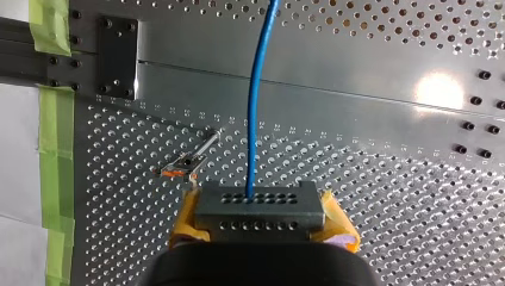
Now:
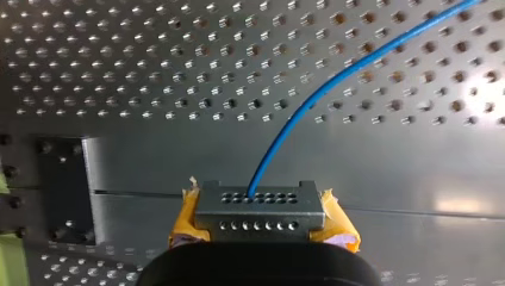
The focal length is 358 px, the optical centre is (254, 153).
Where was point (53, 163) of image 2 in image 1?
[112, 36]
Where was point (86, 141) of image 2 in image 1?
[139, 23]
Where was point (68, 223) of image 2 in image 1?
[115, 82]
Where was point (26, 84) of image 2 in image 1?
out of view
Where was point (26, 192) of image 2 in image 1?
[84, 57]
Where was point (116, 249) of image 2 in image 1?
[147, 105]
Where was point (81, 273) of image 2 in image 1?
[117, 121]
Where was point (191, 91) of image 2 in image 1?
out of view
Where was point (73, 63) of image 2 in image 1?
out of view
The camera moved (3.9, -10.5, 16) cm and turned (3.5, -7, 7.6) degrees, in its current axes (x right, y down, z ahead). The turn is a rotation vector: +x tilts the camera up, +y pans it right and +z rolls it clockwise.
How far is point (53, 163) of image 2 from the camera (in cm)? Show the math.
Same point in image 1: (112, 36)
Lens distortion: small
Corrected for the turn = (112, 36) rotated by (-3.5, 7, -7.6) degrees = (150, 80)
Shift in x = 150 - 53 = 97 px
Pixels from centre = 150 - 254 = -104 px
Depth = (focal length * move right - pixels from centre * move ahead) / shift = (358 * 3.9 - (-104) * 16) / 97 = (1396.2 - (-1664)) / 97 = 3060.2 / 97 = 31.5 cm
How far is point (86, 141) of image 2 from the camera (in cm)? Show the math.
Same point in image 1: (139, 23)
Lens distortion: small
Corrected for the turn = (139, 23) rotated by (-3.5, 7, -7.6) degrees = (173, 64)
Shift in x = 173 - 86 = 87 px
Pixels from centre = 173 - 254 = -81 px
Depth = (focal length * move right - pixels from centre * move ahead) / shift = (358 * 3.9 - (-81) * 16) / 87 = (1396.2 - (-1296)) / 87 = 2692.2 / 87 = 30.9 cm
